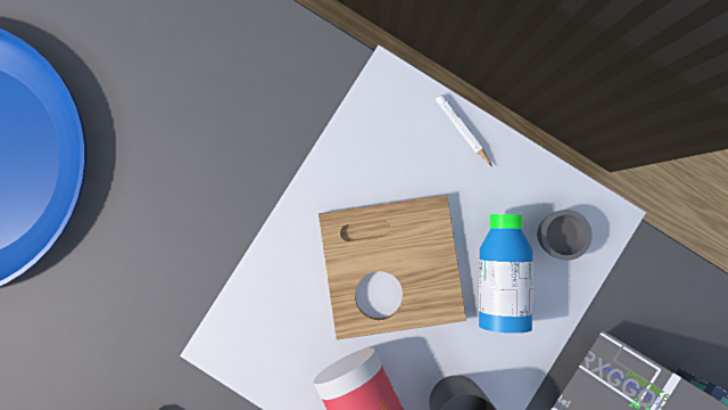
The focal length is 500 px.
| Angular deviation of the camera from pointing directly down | 2 degrees |
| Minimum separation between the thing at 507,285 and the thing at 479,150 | 5 centimeters |
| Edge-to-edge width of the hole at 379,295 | 5 centimeters |
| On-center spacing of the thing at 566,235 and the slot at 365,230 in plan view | 19 centimeters |
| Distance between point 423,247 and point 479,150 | 11 centimeters |
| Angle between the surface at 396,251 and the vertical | 90 degrees |
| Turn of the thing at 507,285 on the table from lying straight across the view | 89 degrees |
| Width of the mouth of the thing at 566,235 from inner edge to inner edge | 4 centimeters |
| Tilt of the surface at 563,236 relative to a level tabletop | 0 degrees |
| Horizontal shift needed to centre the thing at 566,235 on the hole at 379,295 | 19 centimeters |
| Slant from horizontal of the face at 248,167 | 0 degrees |
